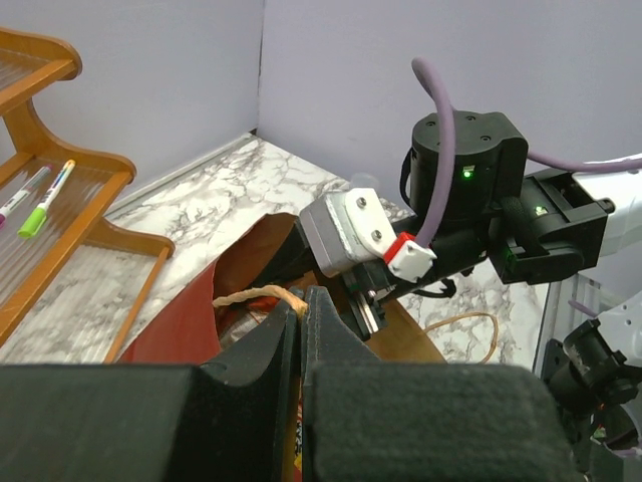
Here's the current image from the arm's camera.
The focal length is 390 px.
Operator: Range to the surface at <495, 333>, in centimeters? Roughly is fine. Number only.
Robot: 63
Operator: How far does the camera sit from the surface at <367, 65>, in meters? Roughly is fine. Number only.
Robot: 0.76
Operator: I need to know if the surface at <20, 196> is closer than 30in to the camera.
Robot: Yes
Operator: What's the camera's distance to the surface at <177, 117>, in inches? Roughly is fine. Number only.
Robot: 29
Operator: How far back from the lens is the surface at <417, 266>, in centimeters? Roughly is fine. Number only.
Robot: 23
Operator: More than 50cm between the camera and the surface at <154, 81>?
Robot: Yes
